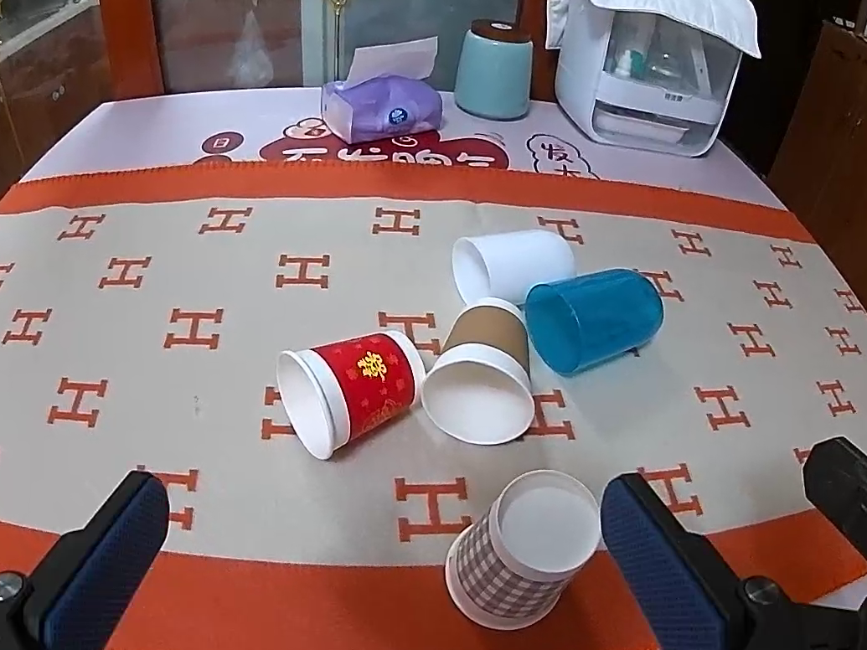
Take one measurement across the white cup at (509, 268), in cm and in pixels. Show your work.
True size ≈ 10.5 cm
Edge pixels: (453, 275), (575, 261)
Size in pixels = √((575 − 453)² + (275 − 261)²) = 123 px
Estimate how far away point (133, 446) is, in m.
0.32
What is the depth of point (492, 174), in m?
0.58
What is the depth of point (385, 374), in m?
0.31
